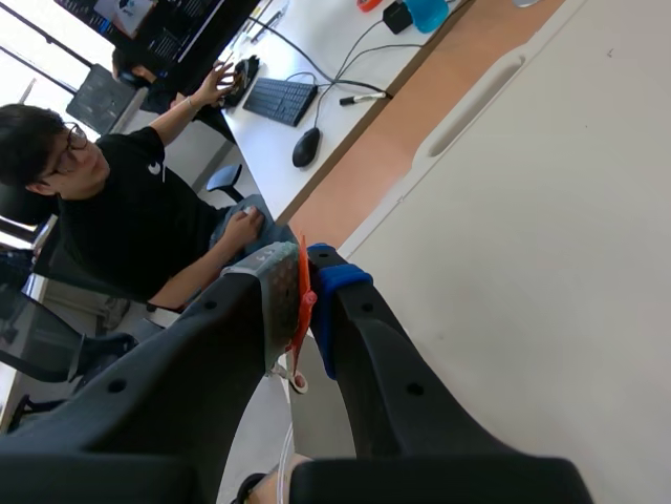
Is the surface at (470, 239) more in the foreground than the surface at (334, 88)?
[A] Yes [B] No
[A]
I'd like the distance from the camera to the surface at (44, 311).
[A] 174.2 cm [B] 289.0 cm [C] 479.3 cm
[A]
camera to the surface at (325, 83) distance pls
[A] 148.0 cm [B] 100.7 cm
[B]
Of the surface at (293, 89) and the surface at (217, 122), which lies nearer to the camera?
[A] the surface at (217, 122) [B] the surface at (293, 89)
[B]
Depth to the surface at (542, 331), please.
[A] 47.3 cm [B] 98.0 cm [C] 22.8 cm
[C]
